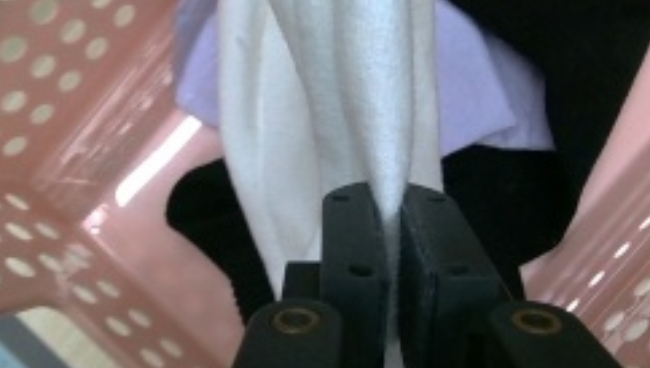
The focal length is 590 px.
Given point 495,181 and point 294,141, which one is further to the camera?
point 495,181

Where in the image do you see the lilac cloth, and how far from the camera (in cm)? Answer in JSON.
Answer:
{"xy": [474, 84], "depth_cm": 20.4}

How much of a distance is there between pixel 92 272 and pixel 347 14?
146mm

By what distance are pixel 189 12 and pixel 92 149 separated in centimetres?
6.5

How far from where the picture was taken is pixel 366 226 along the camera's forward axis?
0.10 metres

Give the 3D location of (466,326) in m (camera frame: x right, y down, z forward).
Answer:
(0.020, 0.020, 0.081)

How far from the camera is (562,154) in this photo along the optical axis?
0.19 metres

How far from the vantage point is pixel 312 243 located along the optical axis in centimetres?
17.2

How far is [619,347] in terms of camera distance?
0.565 feet

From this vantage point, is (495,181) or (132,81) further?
(132,81)

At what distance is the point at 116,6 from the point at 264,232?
96 mm

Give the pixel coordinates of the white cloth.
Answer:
[337, 84]

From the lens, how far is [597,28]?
7.85 inches

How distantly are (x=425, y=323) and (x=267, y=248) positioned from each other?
0.10 metres

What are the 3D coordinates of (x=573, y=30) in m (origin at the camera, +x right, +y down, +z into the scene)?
(0.084, -0.051, 0.198)

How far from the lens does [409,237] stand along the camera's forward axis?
98 millimetres

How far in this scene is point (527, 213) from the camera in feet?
0.67

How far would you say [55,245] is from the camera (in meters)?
0.20

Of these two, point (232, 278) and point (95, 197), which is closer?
point (232, 278)
